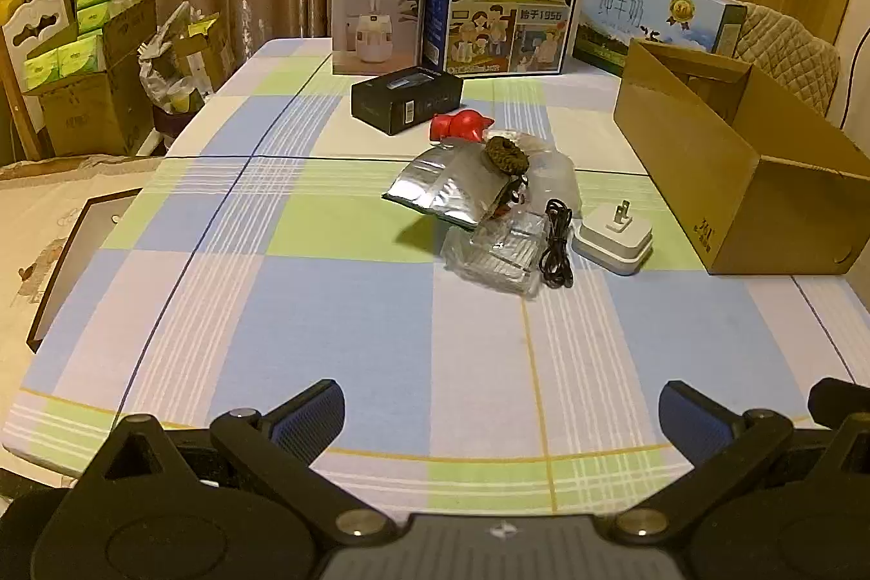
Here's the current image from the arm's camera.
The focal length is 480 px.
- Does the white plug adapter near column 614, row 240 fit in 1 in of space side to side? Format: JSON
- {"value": false}
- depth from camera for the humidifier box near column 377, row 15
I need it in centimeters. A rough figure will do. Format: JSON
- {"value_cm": 63}
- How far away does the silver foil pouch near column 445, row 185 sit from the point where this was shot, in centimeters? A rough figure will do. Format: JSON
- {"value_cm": 40}
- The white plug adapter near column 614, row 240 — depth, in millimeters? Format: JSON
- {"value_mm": 412}
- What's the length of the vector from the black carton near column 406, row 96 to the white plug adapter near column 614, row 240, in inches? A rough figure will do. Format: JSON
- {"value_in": 12}
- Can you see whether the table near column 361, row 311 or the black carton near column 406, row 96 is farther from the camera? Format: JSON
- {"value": "black carton"}
